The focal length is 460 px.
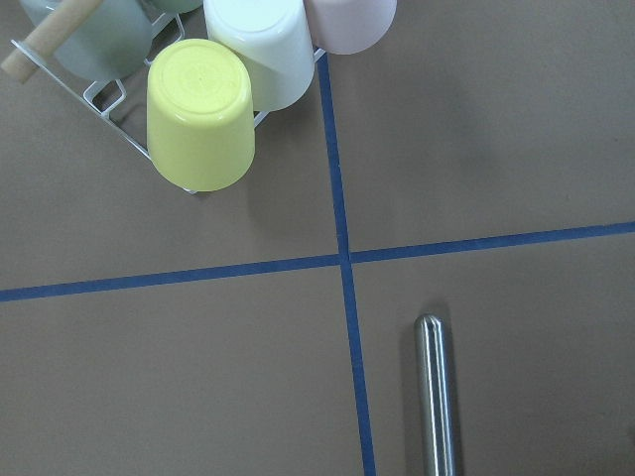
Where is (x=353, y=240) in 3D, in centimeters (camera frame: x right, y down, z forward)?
(3.2, 0.0, 40.8)

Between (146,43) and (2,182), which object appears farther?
(2,182)

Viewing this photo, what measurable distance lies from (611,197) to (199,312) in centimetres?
38.0

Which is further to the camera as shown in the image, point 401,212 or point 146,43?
point 401,212

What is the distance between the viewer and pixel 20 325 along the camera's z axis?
40.0cm

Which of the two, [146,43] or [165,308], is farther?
[165,308]

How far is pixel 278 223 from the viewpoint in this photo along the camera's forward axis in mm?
409

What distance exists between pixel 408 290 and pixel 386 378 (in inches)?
3.08

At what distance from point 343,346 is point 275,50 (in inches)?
9.63

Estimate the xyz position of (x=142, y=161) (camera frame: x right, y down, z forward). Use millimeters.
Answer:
(-158, -71, 414)

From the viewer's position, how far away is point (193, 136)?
26.6 centimetres

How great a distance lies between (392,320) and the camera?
40.2 centimetres

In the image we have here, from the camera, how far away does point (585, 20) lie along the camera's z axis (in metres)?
0.429

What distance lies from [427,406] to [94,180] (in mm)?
348

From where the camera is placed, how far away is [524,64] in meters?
0.424

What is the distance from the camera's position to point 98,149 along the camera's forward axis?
1.360 ft

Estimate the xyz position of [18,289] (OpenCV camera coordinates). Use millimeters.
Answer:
(-262, 42, 403)

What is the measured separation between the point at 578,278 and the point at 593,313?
0.033m

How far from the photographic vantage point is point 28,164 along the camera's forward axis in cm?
41.3

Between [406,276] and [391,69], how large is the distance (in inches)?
7.44

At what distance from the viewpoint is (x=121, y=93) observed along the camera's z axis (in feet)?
1.371
